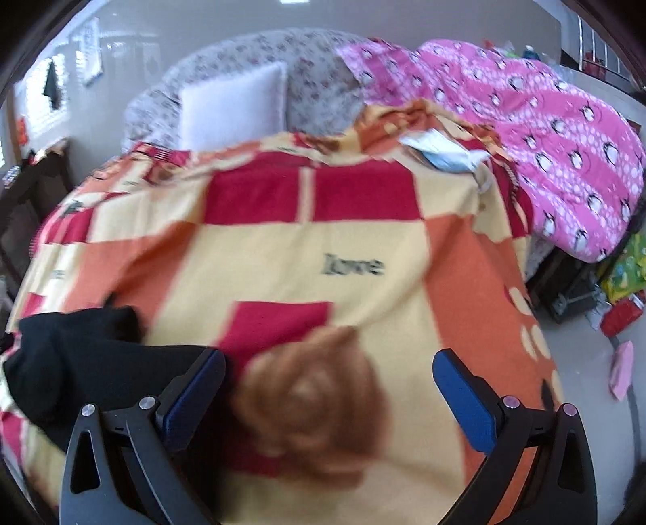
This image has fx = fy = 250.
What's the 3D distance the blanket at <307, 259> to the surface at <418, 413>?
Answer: About 16.7 cm
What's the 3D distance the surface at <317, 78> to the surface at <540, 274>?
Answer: About 98.8 cm
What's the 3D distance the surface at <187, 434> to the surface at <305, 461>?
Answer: About 8.5 cm
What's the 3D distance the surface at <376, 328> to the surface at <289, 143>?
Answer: About 53.6 cm
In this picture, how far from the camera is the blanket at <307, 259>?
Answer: About 23.8 cm
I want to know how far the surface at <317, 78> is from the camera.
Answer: About 66.6 cm
